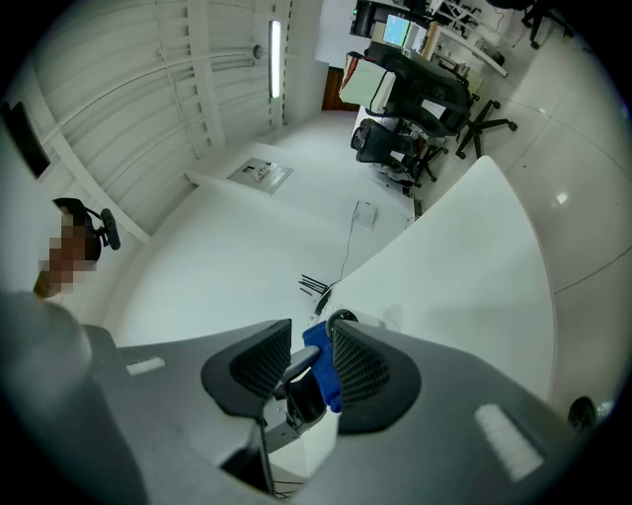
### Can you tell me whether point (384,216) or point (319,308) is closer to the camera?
point (319,308)

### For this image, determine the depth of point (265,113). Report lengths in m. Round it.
2.2

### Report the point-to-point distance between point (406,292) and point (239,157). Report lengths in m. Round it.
2.1

